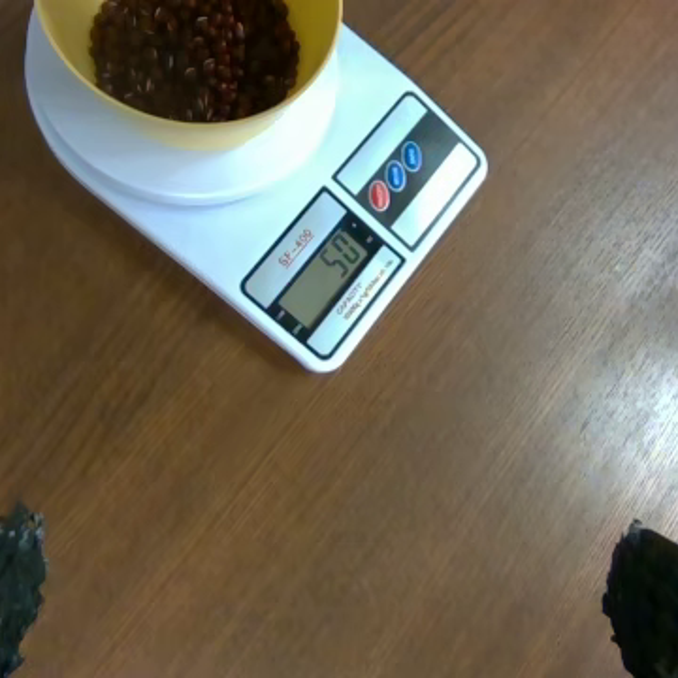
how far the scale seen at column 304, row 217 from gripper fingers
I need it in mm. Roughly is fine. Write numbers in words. two hundred twenty-five millimetres
